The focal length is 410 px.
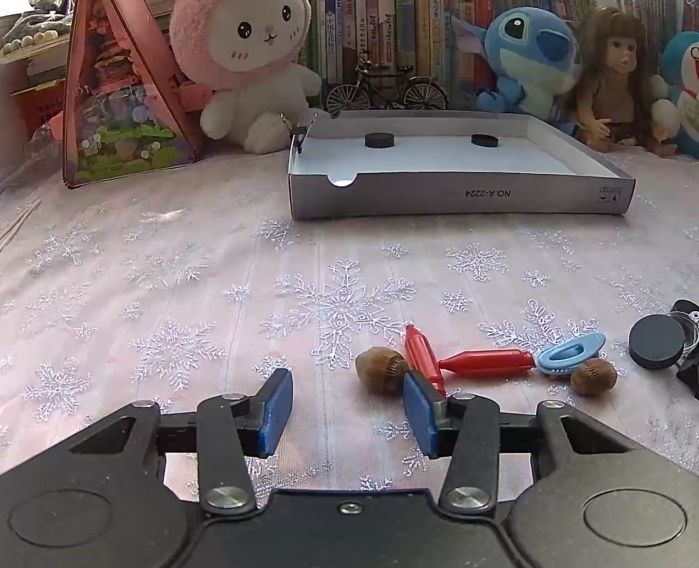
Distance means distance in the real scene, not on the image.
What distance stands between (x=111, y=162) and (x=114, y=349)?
0.326 m

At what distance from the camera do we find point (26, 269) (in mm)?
261

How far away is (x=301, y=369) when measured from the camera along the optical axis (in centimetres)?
18.7

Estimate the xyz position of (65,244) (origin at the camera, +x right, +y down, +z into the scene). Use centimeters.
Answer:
(-24.3, -3.3, 28.9)

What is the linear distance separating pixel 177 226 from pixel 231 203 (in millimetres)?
52

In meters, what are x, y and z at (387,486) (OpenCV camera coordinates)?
(0.014, 0.075, 0.138)

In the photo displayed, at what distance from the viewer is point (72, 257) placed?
0.891 feet

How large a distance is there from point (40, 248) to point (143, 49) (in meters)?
0.234

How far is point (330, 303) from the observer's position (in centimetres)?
22.6

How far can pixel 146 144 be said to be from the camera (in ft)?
1.365

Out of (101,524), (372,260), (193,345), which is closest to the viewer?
(101,524)

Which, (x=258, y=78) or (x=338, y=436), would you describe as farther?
(x=258, y=78)

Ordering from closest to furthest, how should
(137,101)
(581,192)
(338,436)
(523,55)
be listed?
(338,436) → (581,192) → (137,101) → (523,55)

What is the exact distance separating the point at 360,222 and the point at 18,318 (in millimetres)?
258

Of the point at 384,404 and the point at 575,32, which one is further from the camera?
the point at 575,32

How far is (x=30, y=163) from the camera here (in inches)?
17.77

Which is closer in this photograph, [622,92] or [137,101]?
[137,101]

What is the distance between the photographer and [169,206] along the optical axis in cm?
33.5

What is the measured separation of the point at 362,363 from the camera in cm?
17.5

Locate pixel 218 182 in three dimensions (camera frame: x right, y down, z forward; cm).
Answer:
(-12.5, -9.7, 37.1)

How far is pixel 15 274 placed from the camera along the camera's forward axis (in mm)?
255

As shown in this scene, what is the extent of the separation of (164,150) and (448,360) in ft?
1.324

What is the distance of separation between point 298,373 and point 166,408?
0.064 meters
